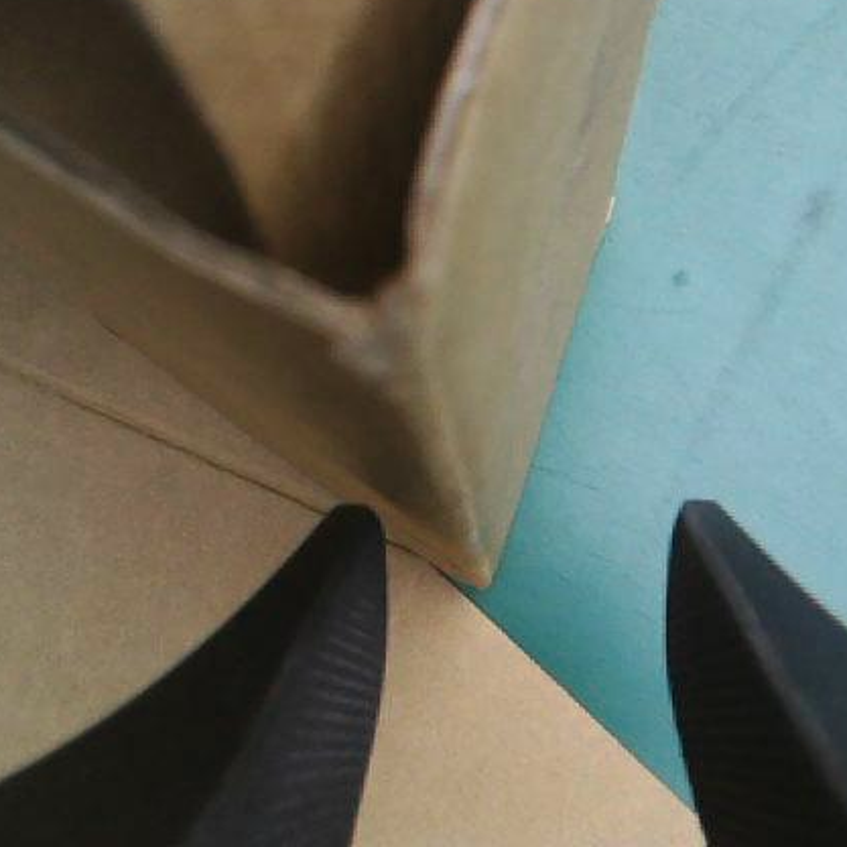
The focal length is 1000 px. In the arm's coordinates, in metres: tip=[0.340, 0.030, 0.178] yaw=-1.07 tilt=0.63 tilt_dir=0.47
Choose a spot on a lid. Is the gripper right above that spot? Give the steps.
Lid: at (41, 543)
Where the gripper would land: (496, 581)
Gap right in the picture ≈ -0.099 m
Gap up in the picture ≈ 0.006 m
Picture right, in the arm's axes = (cos(yaw), sin(yaw)) = (cos(-1.07), sin(-1.07)) = (0.480, -0.877)
Picture up, in the arm's axes = (-sin(yaw), cos(yaw)) = (0.877, 0.480)
Move = gap right · picture right + gap up · picture up = -0.099 · (0.480, -0.877) + 0.006 · (0.877, 0.480) = (-0.042, 0.090) m
Goal = tip + move = (0.340, 0.030) + (-0.042, 0.090) = (0.298, 0.120) m
Distance to move = √((-0.042)² + 0.090²) = 0.099 m
Lined up (within 0.02 m)? 0.099 ≥ 0.02, so no
